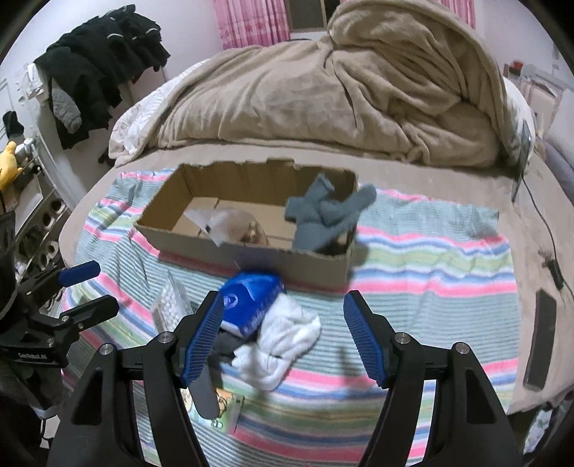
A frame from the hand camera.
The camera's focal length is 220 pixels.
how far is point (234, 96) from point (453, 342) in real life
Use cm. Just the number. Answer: 59.3
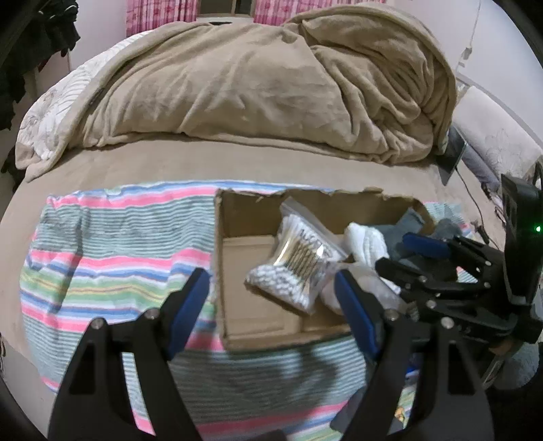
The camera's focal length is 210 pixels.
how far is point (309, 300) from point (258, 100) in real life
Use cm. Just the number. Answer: 32.4
